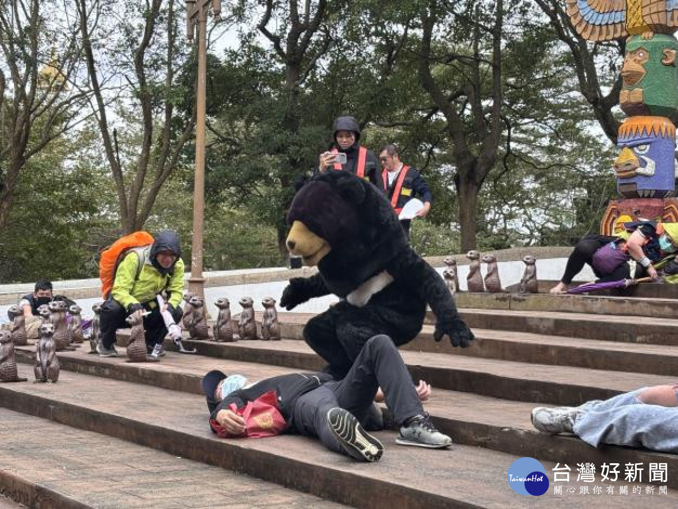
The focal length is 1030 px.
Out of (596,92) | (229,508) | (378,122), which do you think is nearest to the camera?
(229,508)

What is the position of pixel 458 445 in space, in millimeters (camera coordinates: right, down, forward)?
(671, 1072, 5785)

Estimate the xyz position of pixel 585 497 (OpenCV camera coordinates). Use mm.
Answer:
(1084, 1068, 4531)

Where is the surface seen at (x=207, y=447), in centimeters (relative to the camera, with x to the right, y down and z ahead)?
(-78, 114, 606)

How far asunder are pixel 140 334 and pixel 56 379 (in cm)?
92

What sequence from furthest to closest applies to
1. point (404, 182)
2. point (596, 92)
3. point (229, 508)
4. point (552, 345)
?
point (596, 92) > point (404, 182) > point (552, 345) > point (229, 508)

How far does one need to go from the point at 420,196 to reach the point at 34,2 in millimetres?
12932

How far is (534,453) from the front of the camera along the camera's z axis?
17.5ft

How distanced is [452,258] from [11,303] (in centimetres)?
659

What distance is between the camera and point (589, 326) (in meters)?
8.78

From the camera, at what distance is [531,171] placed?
3120 cm

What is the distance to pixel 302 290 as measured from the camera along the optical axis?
6855mm

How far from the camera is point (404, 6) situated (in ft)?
58.6

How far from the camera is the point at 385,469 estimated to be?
16.6 ft

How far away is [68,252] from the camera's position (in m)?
26.9

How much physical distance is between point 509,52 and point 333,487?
18.6m

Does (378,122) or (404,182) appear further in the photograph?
(378,122)

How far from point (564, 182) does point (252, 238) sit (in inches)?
383

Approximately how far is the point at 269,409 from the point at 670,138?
808cm

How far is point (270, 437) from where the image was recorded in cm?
604

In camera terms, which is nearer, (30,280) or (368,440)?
(368,440)

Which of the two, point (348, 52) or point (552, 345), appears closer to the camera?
point (552, 345)

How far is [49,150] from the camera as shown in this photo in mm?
27859
